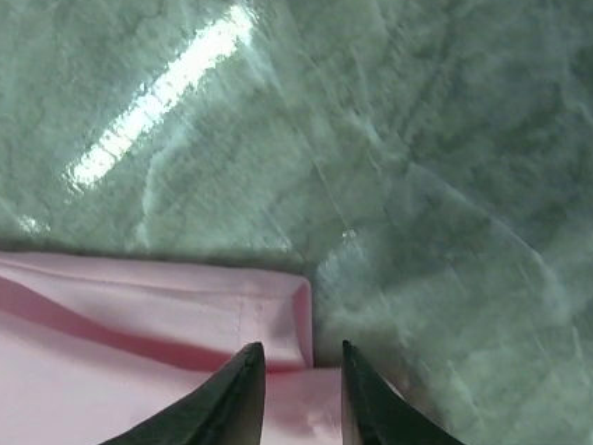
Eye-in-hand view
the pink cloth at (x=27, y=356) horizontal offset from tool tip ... 10.2 cm left.
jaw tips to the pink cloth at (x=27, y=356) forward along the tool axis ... 2.7 cm.
